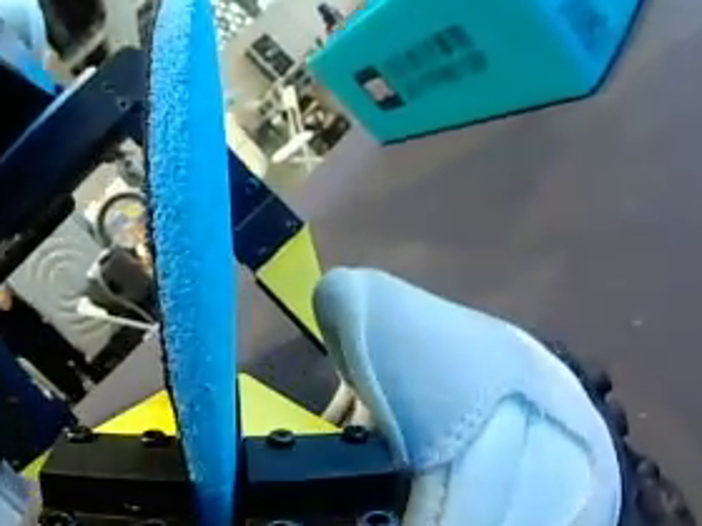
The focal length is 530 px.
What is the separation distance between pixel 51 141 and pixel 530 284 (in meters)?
0.23

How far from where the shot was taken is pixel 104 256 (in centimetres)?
246.0

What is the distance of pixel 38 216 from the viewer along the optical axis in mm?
145

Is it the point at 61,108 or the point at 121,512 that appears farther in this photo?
the point at 61,108

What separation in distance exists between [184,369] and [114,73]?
0.11 meters

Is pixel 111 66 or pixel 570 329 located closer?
pixel 111 66

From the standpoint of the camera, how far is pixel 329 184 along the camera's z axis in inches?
27.97

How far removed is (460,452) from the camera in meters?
0.09

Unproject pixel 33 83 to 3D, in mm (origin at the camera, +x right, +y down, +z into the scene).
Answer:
(-90, -51, 125)

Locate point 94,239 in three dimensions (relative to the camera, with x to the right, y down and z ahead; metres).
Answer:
(-1.469, -0.114, 2.788)

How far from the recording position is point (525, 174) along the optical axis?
13.49 inches

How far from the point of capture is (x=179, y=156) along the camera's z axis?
6.2 cm

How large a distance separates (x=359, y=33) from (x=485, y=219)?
245mm

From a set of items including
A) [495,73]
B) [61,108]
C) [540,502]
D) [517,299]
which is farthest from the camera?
[495,73]

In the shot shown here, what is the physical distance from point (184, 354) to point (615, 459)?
0.09 m

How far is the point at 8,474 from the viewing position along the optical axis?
918 millimetres

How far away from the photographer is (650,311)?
0.19 m
